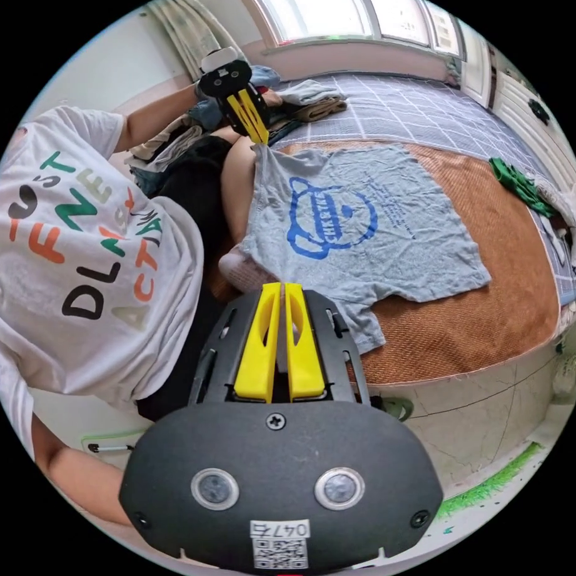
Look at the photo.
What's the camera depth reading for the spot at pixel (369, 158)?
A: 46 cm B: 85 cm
A
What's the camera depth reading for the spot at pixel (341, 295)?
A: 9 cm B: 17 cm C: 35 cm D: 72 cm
C
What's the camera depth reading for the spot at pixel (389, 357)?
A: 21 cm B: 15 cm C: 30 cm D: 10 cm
C
